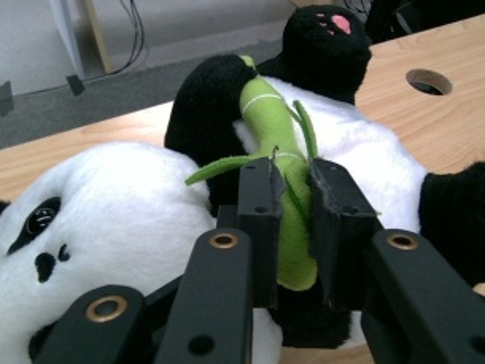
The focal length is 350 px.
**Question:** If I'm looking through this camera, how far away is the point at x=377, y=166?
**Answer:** Roughly 127 mm.

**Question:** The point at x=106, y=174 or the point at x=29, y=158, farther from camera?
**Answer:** I'd go with the point at x=29, y=158.

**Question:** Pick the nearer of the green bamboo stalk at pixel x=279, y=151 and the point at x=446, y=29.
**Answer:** The green bamboo stalk at pixel x=279, y=151 is nearer the lens.

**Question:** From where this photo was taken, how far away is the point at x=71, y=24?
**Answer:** About 1359 mm from the camera.

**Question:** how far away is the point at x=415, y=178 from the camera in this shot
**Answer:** I'd say 131 mm.

